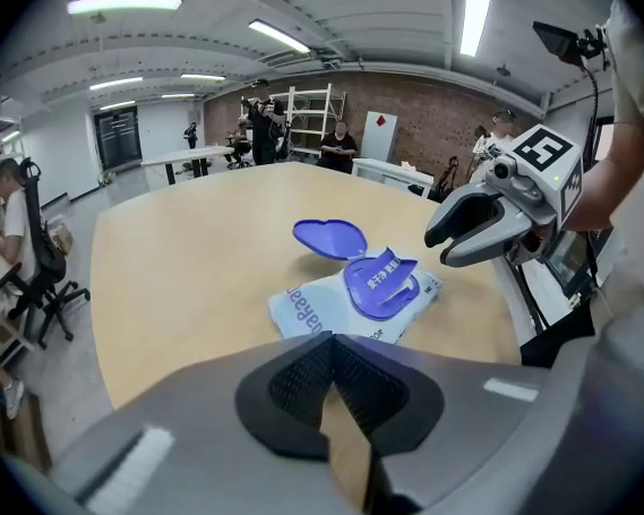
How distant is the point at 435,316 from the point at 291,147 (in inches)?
188.37

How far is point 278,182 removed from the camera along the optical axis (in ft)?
1.96

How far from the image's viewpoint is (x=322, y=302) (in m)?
0.16

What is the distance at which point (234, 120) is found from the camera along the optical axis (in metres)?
4.88

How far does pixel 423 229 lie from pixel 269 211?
1.382ft

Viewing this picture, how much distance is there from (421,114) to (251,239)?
4.12 metres

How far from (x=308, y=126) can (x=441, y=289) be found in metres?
5.08

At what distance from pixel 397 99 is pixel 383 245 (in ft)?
13.65

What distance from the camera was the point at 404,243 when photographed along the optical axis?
0.35 m

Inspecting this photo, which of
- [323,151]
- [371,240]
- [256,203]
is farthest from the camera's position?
[323,151]

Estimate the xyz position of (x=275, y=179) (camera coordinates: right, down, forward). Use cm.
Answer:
(-18.7, -31.0, 63.3)

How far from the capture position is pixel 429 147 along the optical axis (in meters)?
2.71

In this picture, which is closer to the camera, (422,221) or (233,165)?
(422,221)

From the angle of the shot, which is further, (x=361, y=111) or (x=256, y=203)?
(x=361, y=111)

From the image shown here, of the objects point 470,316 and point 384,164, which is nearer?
point 470,316

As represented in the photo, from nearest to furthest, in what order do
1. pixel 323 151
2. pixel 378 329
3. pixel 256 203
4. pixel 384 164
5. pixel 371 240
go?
pixel 378 329 < pixel 371 240 < pixel 256 203 < pixel 384 164 < pixel 323 151

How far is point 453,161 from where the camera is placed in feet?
7.00

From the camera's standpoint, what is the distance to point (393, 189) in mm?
755

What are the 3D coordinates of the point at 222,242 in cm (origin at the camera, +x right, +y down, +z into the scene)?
(-18.1, -2.6, 28.7)

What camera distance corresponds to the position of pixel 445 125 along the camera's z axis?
2.31 m

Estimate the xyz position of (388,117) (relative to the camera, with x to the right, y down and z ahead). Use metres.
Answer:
(1.160, -2.493, 2.363)

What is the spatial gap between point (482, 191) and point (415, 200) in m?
0.59

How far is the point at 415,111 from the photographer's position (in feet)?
8.14
